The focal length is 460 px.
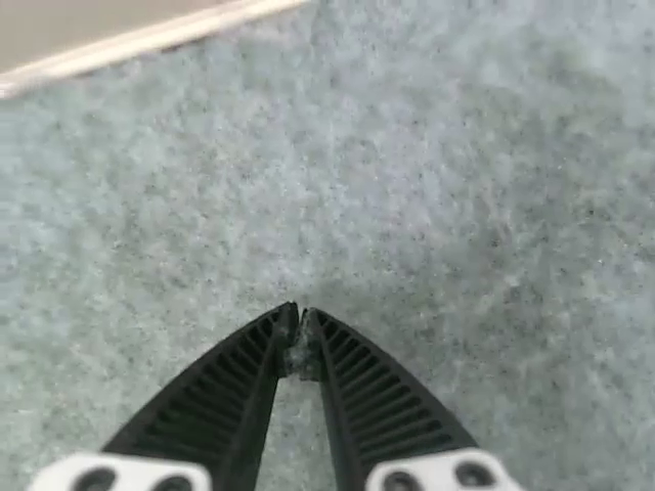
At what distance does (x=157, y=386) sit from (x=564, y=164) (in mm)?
137

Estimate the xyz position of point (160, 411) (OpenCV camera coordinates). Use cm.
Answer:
(-3.4, 3.1, 8.8)

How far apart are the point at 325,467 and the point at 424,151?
0.10 m

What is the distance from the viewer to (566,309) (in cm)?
13.9

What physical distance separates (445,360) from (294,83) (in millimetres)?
94

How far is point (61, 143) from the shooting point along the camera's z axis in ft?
0.43

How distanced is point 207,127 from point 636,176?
0.431 feet

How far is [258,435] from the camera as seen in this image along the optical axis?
0.325 ft

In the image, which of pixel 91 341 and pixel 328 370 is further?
pixel 91 341

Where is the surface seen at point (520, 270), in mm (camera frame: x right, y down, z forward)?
(55, 7, 139)

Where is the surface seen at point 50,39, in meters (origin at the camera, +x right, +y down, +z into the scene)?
(-0.083, -0.060, 0.134)

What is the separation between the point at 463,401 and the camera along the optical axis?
0.444 ft

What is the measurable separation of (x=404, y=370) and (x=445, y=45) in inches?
3.90

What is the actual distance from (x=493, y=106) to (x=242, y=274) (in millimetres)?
91

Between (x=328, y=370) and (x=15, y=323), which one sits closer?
(x=328, y=370)

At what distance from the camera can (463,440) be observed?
0.280 ft

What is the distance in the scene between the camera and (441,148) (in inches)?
5.49

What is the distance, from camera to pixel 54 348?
0.422ft

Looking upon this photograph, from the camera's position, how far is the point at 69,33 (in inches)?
5.29

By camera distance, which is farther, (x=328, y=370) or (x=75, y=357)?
(x=75, y=357)

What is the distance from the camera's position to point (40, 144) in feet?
0.43
